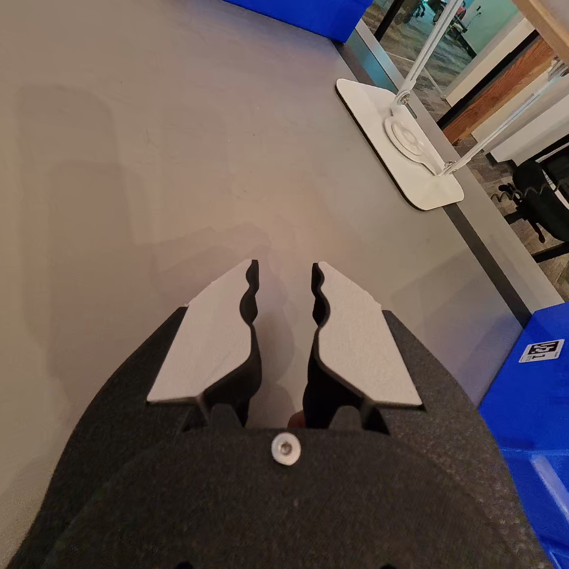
### Which of the point at <423, 164> or the table located at <154, 154> is the shorter distance from the camera?
the table located at <154, 154>

### Please tell me the depth of the point at <232, 265> as seen from the camera.
~6.5 in

### Tell me how far it is between the table located at <154, 154> and the point at <498, 100>.
~108.8 in

### Measure the straight-line distance from the point at <40, 157> to the point at <423, 164>.
~16.5 in

### Camera distance of the point at <403, 228>?
~10.8 in

### Which is the closer of the two, the point at <500, 357> or the point at <40, 157>?
the point at <40, 157>

